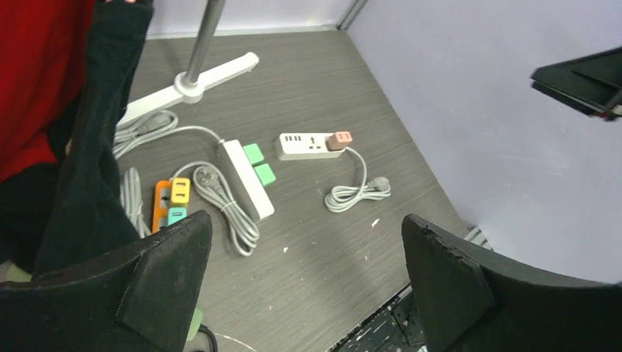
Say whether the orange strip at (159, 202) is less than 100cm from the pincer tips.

Yes.

